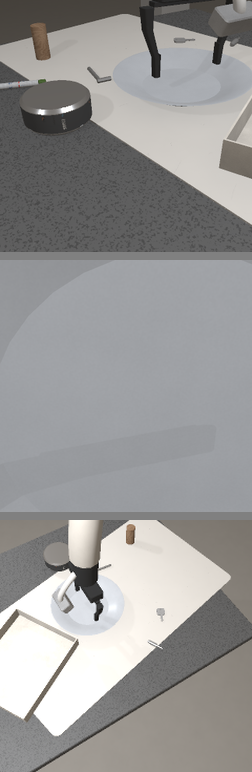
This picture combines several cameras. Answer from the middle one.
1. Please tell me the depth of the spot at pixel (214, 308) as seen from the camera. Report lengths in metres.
0.095 m.
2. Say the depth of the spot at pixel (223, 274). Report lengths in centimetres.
9.1 cm.
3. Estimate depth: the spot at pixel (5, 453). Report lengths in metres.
0.114 m.
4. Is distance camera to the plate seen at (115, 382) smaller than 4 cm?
Nope.
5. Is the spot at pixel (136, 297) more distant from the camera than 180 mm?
Nope.
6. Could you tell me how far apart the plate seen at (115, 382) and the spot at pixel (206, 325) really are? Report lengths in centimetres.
3.1 cm.
